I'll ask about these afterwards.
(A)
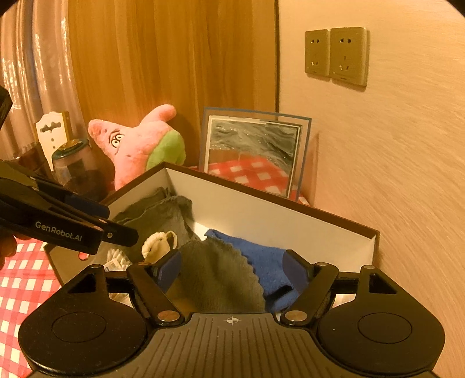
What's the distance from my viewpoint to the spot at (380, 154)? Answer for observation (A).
21.8 centimetres

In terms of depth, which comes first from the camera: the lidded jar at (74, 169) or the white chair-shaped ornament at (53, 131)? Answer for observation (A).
the lidded jar

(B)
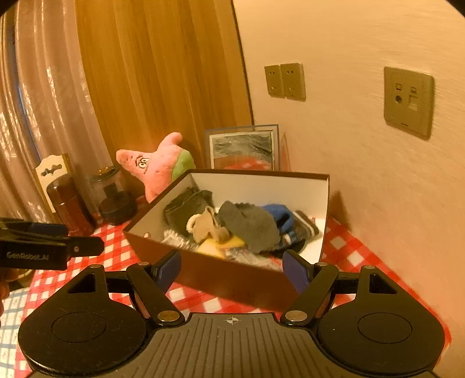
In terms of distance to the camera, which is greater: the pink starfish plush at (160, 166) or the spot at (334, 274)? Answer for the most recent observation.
the pink starfish plush at (160, 166)

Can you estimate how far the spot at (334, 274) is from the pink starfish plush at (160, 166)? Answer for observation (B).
56.5 centimetres

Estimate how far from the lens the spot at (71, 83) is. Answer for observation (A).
91.3 centimetres

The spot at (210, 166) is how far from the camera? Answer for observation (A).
45.1 centimetres

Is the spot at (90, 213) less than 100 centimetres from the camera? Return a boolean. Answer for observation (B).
true

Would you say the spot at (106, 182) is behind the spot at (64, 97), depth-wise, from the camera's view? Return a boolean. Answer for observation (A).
false

